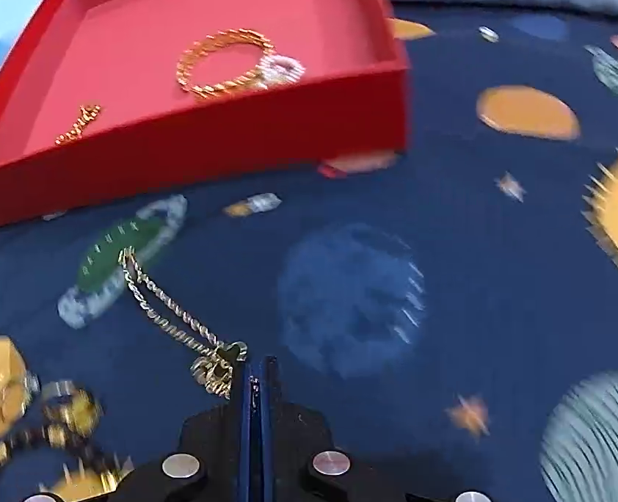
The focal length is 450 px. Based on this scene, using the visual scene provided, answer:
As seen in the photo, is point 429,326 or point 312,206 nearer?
point 429,326

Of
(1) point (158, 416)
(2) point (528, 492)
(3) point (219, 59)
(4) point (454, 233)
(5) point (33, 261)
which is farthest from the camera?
(3) point (219, 59)

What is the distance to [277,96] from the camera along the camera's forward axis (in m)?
0.163

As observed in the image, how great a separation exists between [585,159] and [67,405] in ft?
0.769

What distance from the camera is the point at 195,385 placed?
143 mm

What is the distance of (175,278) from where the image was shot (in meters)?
0.171

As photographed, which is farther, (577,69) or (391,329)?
(577,69)

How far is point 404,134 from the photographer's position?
186 mm

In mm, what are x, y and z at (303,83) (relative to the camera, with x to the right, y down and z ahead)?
(-1, -61, 158)

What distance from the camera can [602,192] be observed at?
0.159 m

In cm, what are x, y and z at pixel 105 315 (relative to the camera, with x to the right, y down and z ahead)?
(-8.0, 2.5, 16.6)

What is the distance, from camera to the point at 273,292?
0.159 metres

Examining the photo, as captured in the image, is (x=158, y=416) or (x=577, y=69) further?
(x=577, y=69)

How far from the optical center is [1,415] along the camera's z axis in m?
0.145

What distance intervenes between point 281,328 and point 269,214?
0.051m

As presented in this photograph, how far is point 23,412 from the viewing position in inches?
5.69

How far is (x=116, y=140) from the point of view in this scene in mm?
176

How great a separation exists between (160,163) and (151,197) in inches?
0.87

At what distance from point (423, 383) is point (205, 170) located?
130mm

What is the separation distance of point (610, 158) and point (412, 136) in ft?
0.310

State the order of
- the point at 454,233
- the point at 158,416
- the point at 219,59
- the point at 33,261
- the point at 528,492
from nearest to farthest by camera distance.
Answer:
the point at 528,492 < the point at 158,416 < the point at 454,233 < the point at 33,261 < the point at 219,59

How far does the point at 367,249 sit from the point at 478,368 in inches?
2.25

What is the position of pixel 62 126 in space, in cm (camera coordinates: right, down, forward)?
(-15.9, -8.4, 26.0)
